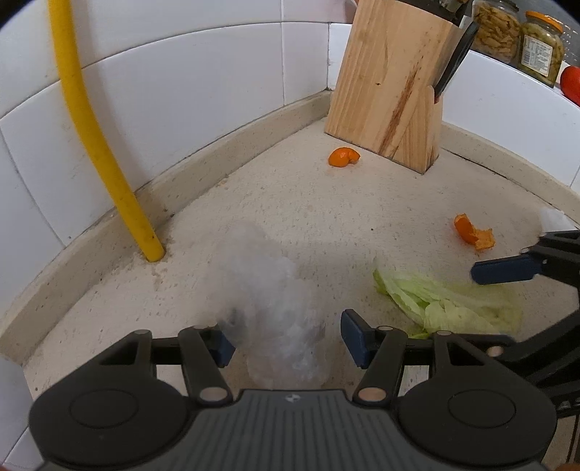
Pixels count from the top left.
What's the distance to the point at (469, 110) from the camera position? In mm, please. 290 millimeters
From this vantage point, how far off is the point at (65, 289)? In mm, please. 169 millimeters
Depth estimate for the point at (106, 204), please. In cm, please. 19.4 centimeters
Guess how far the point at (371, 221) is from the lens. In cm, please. 23.9 centimeters
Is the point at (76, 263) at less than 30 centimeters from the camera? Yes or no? Yes
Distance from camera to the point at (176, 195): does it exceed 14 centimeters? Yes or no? Yes
